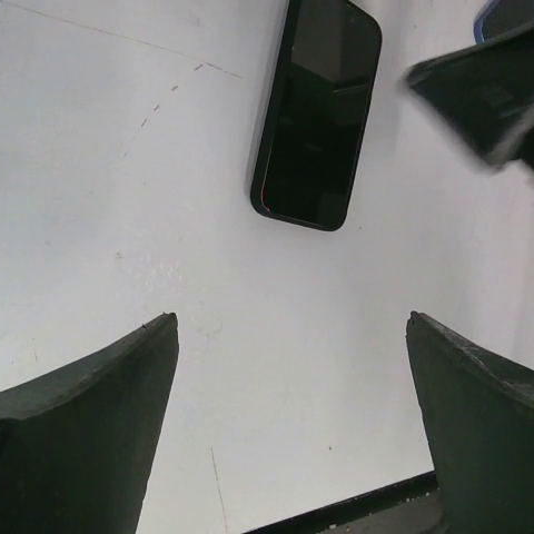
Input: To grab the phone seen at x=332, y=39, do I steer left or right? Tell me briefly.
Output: Measured against the claw, the phone seen at x=332, y=39 lies right.
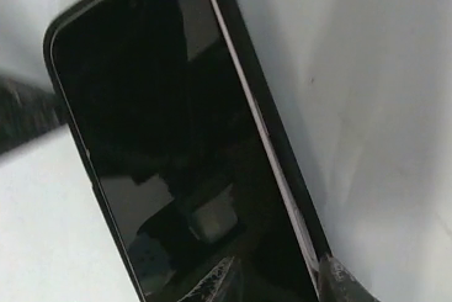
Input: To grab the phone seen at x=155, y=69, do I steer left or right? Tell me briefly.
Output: Measured against the claw, the phone seen at x=155, y=69 lies left.
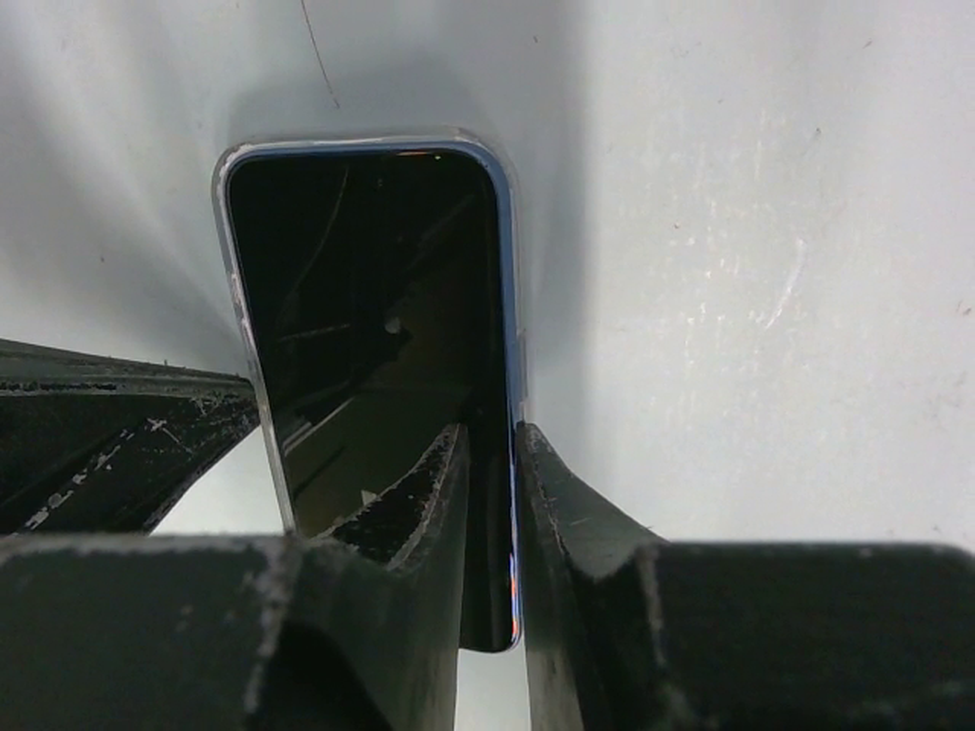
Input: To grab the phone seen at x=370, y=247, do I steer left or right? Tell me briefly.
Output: Measured against the claw, the phone seen at x=370, y=247 lies left.
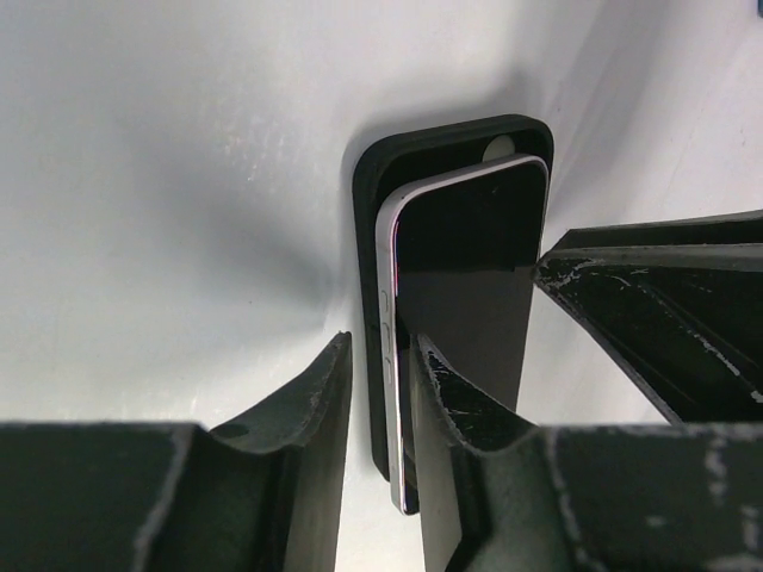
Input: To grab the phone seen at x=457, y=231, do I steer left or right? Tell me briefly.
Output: Measured against the claw, the phone seen at x=457, y=231 lies right.
